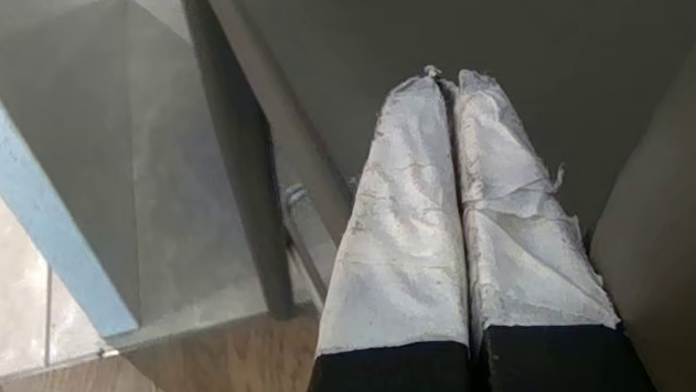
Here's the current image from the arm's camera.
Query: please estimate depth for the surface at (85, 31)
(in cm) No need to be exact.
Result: 83 cm
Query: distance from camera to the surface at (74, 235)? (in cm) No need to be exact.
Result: 66 cm
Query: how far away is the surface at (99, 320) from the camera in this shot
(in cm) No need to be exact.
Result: 76 cm
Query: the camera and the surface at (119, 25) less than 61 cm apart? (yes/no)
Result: no
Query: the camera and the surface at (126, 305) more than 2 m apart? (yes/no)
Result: no
